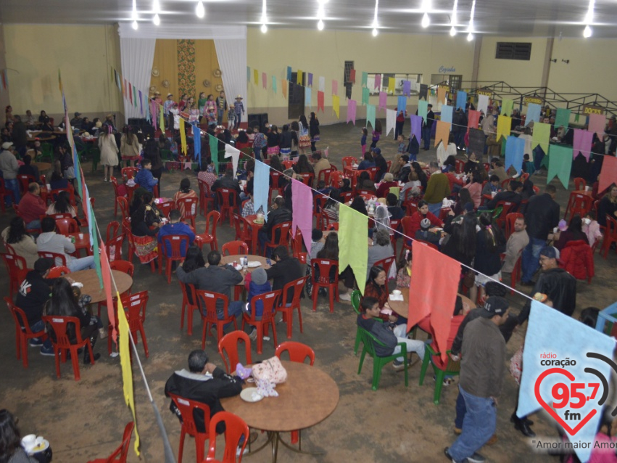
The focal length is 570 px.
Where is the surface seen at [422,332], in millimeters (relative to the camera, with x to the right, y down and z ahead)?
(1513, 1337, 7580)

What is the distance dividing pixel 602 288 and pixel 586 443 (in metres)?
6.48

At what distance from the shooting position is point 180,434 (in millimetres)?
5060

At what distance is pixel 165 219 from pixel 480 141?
11.0 metres

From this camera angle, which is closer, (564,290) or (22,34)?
(564,290)

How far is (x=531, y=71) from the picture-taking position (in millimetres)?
22928

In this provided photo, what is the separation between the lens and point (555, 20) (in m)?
11.7

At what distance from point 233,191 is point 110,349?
15.7 ft

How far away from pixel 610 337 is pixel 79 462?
439cm

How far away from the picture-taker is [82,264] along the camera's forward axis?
24.4ft

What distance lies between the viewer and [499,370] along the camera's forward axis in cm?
475

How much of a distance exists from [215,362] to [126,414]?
1278 millimetres

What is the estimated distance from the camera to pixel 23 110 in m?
19.0

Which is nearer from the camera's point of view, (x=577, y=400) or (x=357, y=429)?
(x=577, y=400)

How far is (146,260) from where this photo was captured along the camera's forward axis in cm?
871

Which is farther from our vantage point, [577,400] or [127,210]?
[127,210]

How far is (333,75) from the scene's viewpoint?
2329 centimetres

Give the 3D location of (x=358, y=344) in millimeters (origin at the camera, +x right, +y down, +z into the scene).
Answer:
(597, 1349, 6793)

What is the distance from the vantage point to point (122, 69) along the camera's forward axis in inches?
743

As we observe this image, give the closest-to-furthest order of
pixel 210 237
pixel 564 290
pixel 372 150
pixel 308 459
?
pixel 308 459 → pixel 564 290 → pixel 210 237 → pixel 372 150

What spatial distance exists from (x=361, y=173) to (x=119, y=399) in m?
6.51

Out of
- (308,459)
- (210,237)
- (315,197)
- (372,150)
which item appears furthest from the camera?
(372,150)

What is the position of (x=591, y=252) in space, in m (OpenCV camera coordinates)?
(4.14, 0.31, 8.40)
